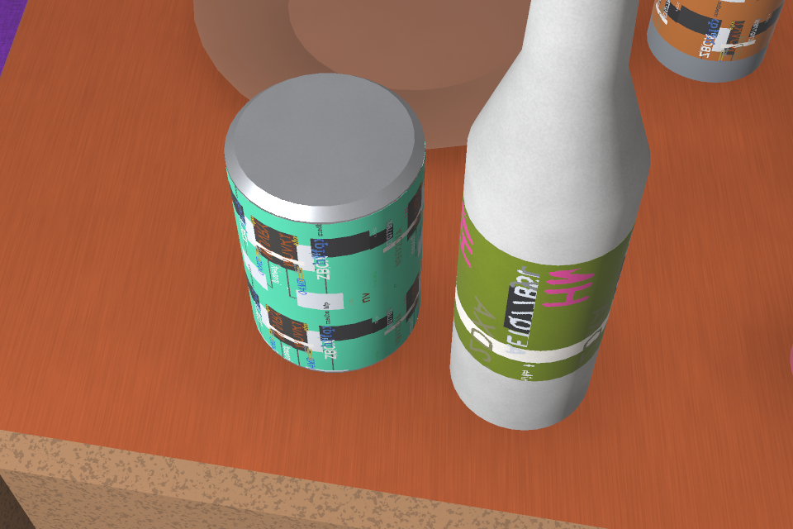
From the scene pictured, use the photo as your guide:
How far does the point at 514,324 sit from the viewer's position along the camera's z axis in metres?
0.393

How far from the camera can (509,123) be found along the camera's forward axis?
0.335 m

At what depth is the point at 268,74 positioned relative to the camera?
1.837 feet

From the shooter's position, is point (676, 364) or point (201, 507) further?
point (676, 364)

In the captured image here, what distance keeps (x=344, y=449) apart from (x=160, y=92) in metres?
0.227

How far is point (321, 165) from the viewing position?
39.3 cm

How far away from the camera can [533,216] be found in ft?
1.127

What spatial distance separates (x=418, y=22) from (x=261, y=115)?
0.211 m

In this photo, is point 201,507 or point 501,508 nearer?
point 201,507

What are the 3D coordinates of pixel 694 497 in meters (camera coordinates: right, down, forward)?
(0.118, 0.092, 0.436)

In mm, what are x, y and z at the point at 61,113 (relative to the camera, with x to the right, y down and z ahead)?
(-171, -77, 560)

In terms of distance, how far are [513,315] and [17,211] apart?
262 mm

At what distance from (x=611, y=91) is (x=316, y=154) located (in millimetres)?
119

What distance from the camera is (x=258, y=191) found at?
38.7cm

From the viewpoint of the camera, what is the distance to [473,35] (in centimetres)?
58.9

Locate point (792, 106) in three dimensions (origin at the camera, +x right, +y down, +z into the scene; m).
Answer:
(0.203, -0.081, 0.564)

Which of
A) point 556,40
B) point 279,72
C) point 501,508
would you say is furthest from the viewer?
point 279,72

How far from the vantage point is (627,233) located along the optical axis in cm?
36.7

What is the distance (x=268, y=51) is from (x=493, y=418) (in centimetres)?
23.7

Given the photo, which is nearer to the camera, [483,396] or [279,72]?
[483,396]

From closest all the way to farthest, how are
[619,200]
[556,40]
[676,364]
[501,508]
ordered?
[556,40]
[619,200]
[501,508]
[676,364]

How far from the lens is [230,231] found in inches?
20.28

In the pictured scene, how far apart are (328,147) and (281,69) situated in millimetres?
178
